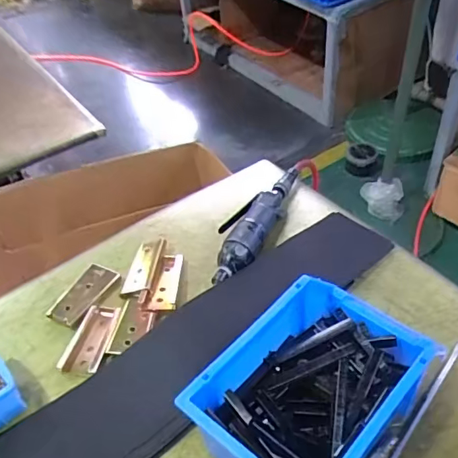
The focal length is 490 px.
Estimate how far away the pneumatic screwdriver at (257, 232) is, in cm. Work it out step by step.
Opposite edges: (295, 167), (213, 285)
Real size across the view ≈ 20.7 cm
Apparent size = √((295 − 213)² + (285 − 167)²) = 144 px
Depth = focal length × real size ÷ apparent size = 490 × 20.7 ÷ 144 = 70.4 cm
